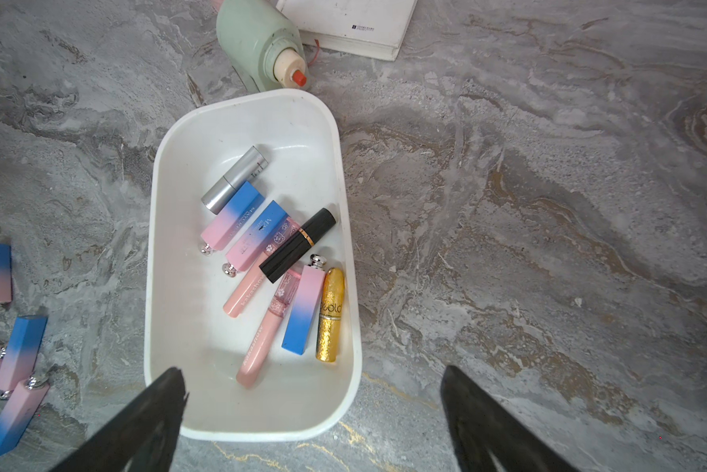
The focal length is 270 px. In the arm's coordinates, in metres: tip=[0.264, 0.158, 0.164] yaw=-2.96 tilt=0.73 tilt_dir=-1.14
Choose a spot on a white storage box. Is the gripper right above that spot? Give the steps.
White storage box: at (302, 395)
Spot straight below the gripper: (352, 334)
Error right in the image ≈ -0.042 m
Error up in the image ≈ -0.046 m
Image right, in the arm's axes = (cos(yaw), sin(yaw)) = (cos(-2.96), sin(-2.96)) = (-0.984, -0.181)
Image up, in the arm's axes = (-sin(yaw), cos(yaw)) = (0.181, -0.984)
Move = error right · image right + error up · image up = -0.042 · (-0.984, -0.181) + (-0.046) · (0.181, -0.984) = (0.033, 0.053) m
Target = tip + move = (0.264, 0.158) + (0.033, 0.053) = (0.297, 0.211) m
Length of the move = √(0.033² + 0.053²) = 0.062 m
Lined up (within 0.02 m)? 0.062 ≥ 0.02, so no
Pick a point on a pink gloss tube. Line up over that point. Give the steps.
Pink gloss tube: at (256, 354)
Spot straight below the gripper: (352, 334)
Error right in the image ≈ -0.086 m
Error up in the image ≈ -0.019 m
Image right, in the arm's axes = (cos(yaw), sin(yaw)) = (cos(-2.96), sin(-2.96)) = (-0.984, -0.181)
Image up, in the arm's axes = (-sin(yaw), cos(yaw)) = (0.181, -0.984)
Move = error right · image right + error up · image up = -0.086 · (-0.984, -0.181) + (-0.019) · (0.181, -0.984) = (0.081, 0.034) m
Target = tip + move = (0.264, 0.158) + (0.081, 0.034) = (0.345, 0.192) m
Length of the move = √(0.081² + 0.034²) = 0.088 m
Already lined up (within 0.02 m)? 0.088 ≥ 0.02, so no
